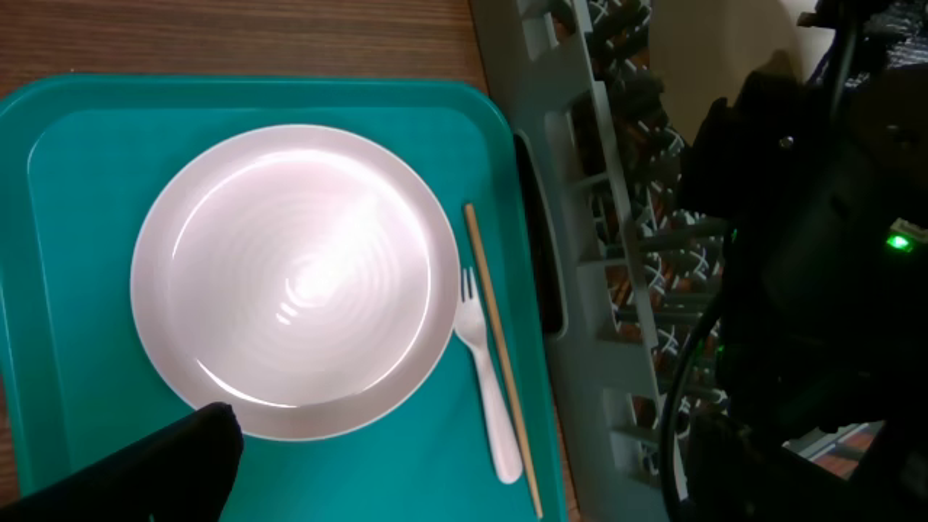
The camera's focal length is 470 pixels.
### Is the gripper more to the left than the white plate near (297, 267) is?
No.

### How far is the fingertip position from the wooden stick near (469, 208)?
25.3 centimetres.

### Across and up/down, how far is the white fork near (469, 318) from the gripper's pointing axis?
Right by 0.3 centimetres, down by 10.8 centimetres.

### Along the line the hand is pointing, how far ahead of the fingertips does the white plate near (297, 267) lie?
18.8 centimetres.

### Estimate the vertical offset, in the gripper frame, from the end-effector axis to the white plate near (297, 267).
Down by 5.9 centimetres.

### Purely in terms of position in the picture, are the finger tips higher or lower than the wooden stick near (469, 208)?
Lower.

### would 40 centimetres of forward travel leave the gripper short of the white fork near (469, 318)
No.

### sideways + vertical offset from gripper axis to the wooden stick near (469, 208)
Right by 0.3 centimetres, down by 4.2 centimetres.

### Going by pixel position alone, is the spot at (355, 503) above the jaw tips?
No.

